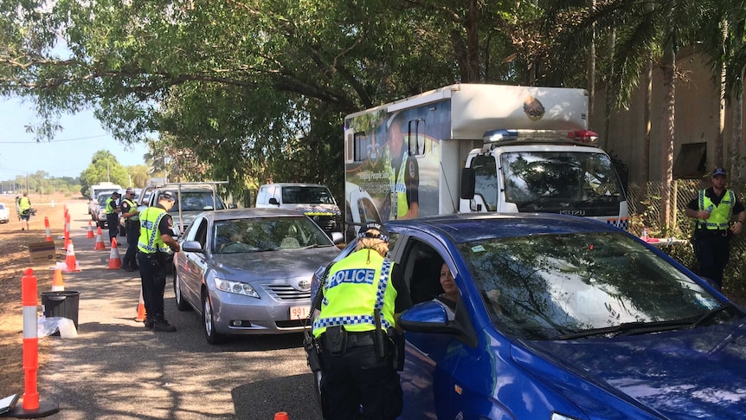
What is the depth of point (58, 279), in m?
9.64
